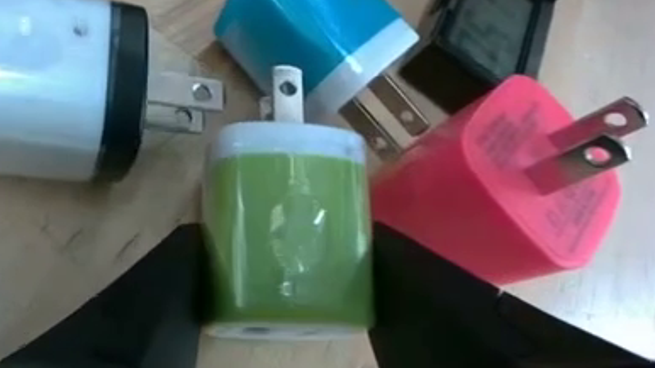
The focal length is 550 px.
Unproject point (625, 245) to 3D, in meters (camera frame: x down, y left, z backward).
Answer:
(0.018, -0.088, -0.182)

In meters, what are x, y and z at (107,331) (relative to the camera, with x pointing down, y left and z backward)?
(0.018, 0.026, -0.063)

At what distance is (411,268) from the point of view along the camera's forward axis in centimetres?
8.7

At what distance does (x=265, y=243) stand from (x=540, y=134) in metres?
0.061

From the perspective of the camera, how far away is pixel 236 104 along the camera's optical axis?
0.421 ft

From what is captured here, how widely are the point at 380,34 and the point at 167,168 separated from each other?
2.07 inches

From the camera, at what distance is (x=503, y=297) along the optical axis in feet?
0.258

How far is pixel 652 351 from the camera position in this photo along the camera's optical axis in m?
0.171

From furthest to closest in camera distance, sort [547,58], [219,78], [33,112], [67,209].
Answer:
[547,58] → [219,78] → [67,209] → [33,112]

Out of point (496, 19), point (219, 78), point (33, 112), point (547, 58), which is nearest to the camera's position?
point (33, 112)

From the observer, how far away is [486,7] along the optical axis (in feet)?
0.552

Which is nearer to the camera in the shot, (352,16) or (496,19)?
(352,16)

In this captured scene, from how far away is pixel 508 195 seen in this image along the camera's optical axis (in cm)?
10.4

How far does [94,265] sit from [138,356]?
4.7cm

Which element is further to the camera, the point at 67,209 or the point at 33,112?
the point at 67,209

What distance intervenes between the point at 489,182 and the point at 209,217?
1.95 inches

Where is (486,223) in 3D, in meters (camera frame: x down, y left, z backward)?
(0.007, -0.028, -0.106)

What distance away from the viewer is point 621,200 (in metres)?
0.190

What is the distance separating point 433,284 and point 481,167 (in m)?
0.031

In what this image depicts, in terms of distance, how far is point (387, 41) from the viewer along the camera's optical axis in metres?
0.117

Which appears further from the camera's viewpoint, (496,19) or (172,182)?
(496,19)

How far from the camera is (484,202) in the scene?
0.341ft

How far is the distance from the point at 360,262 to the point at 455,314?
0.022m
